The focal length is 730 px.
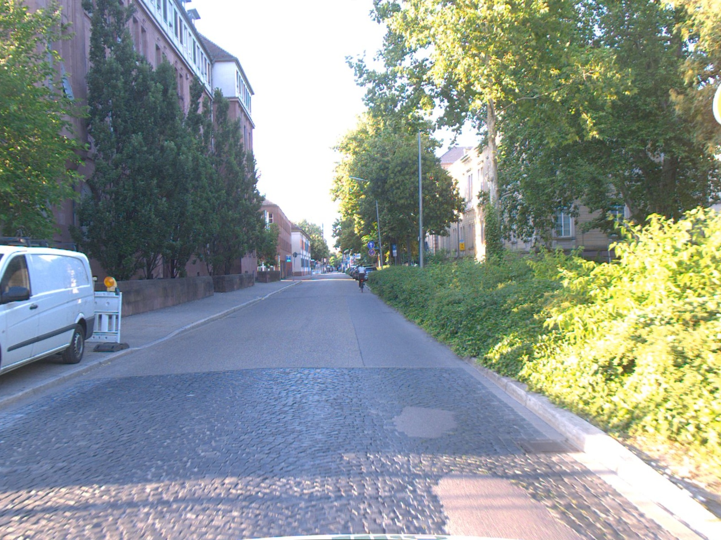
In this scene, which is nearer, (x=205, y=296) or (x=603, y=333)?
(x=603, y=333)

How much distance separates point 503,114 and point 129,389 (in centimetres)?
1605

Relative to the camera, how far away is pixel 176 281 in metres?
35.9

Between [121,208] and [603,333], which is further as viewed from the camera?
[121,208]

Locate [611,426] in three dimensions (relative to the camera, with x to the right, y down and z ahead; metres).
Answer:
(2.29, 1.36, 6.68)

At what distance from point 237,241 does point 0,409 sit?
148 ft

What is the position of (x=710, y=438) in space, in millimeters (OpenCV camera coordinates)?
(2668, 1226, 5585)

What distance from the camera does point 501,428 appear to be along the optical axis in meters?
7.56

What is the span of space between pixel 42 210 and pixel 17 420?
223 inches

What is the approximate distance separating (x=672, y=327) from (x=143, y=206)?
21794 mm

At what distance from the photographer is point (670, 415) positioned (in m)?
6.02

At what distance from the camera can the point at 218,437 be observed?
7189 mm

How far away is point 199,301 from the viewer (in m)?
35.8

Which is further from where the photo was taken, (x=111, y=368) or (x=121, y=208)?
(x=121, y=208)

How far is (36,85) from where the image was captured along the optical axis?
1385cm

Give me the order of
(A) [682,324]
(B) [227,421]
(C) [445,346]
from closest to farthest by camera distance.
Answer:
1. (A) [682,324]
2. (B) [227,421]
3. (C) [445,346]

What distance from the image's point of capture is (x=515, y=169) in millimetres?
45287

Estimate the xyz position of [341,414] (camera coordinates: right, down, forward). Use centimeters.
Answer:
(-21, 157, 831)

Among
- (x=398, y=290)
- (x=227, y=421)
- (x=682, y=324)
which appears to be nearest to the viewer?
(x=682, y=324)

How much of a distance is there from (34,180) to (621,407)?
1262 centimetres

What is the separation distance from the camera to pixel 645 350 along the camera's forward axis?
7.21 metres

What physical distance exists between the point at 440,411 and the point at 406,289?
16.1 metres

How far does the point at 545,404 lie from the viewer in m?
8.06
